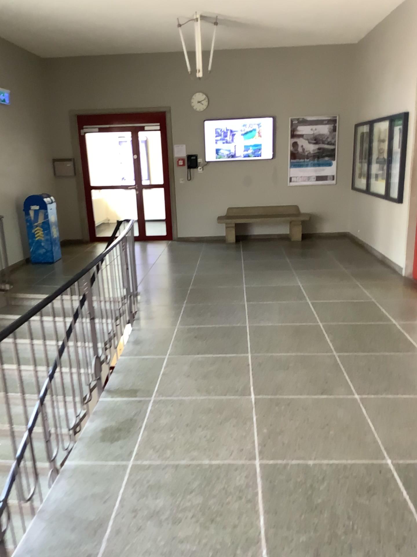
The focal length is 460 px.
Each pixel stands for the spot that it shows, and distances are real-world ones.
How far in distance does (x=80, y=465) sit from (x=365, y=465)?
151cm

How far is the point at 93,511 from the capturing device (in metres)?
2.16

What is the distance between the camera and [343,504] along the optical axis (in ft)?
6.99

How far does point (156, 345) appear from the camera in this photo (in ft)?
13.2

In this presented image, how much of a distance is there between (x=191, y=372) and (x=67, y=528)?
5.21ft

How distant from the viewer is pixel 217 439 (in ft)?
8.76

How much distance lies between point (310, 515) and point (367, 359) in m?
1.77

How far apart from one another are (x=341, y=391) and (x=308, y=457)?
0.78 m

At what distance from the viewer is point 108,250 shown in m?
3.92

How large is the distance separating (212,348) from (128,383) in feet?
2.80

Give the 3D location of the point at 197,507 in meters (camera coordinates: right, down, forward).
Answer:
(-0.05, 1.10, 2.17)

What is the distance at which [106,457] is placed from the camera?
8.36 feet

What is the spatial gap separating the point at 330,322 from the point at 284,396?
1.49 metres

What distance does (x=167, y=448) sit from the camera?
2.61 m

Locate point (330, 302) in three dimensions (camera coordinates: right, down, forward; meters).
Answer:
(1.31, 0.32, 4.92)

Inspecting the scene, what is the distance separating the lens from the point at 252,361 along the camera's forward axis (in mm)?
3654

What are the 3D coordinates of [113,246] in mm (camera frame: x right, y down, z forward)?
(-834, -233, 4051)

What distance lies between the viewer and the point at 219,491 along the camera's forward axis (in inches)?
88.8
